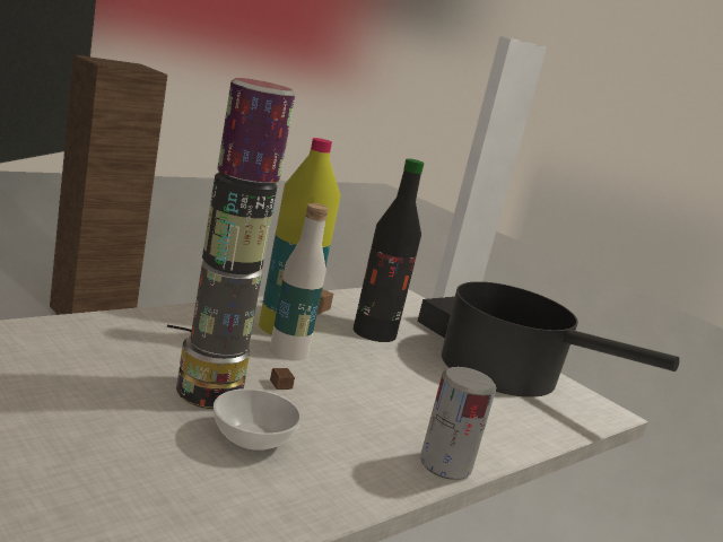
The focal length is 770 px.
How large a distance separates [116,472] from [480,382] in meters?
0.418

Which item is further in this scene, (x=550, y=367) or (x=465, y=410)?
(x=550, y=367)

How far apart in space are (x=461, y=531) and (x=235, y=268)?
1795 mm

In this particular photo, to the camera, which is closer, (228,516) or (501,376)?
(228,516)

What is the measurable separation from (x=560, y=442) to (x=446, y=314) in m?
0.345

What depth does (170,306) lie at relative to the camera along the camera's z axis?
1242 millimetres

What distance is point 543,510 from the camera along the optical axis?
8.687ft

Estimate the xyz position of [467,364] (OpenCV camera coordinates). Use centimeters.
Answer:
(16.5, 14.6, 121.1)

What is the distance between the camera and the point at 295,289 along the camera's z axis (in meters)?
1.114

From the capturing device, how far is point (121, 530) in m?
0.725

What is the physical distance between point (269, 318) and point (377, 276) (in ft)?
0.617

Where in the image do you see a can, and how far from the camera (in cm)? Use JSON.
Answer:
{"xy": [238, 226], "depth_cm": 89.4}

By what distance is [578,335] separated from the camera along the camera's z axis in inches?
46.21

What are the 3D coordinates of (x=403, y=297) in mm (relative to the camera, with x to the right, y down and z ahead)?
(70, 44, 1280)

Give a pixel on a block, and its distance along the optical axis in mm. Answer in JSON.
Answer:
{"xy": [281, 378], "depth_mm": 1048}

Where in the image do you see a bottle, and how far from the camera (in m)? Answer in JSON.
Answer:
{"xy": [391, 262], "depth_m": 1.244}

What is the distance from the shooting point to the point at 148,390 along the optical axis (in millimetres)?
979

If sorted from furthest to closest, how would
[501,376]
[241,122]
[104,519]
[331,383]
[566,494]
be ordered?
[566,494] > [501,376] > [331,383] > [241,122] > [104,519]

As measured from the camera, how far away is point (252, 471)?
0.859 m

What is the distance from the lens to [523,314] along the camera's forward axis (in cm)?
135.2
